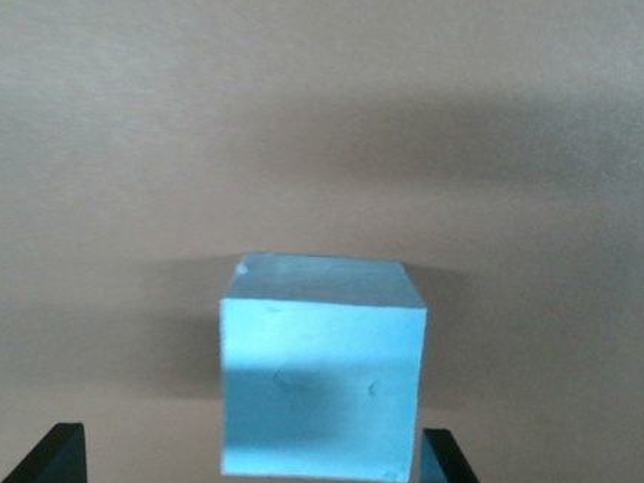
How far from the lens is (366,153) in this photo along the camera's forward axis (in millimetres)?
210

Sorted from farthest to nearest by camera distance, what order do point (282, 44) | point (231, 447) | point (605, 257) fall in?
point (605, 257), point (282, 44), point (231, 447)

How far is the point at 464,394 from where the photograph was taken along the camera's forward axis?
23.2cm

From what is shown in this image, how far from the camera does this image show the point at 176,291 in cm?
22.0

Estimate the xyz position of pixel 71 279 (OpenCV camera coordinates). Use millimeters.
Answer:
(-99, 15, 218)

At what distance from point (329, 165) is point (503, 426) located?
129mm

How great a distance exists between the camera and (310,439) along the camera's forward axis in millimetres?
171

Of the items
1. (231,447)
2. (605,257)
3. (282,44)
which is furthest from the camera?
(605,257)

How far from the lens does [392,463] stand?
0.174m

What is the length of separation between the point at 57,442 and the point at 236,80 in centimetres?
13.2

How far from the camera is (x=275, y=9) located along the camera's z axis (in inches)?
7.80

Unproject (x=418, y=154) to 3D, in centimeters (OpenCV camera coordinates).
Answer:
(3.5, -3.2, 21.0)

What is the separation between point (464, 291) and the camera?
0.730 ft

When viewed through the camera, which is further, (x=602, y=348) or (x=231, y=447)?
(x=602, y=348)

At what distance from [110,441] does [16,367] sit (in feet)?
0.162

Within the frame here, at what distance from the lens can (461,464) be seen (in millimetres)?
130

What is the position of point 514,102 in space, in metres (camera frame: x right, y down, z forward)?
(0.068, -0.050, 0.207)

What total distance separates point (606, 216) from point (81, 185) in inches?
7.76

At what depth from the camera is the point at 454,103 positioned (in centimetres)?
20.7

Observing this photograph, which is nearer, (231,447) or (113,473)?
(231,447)

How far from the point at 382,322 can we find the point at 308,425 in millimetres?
39

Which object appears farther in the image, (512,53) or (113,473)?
(113,473)

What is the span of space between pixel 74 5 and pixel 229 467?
16.6 cm
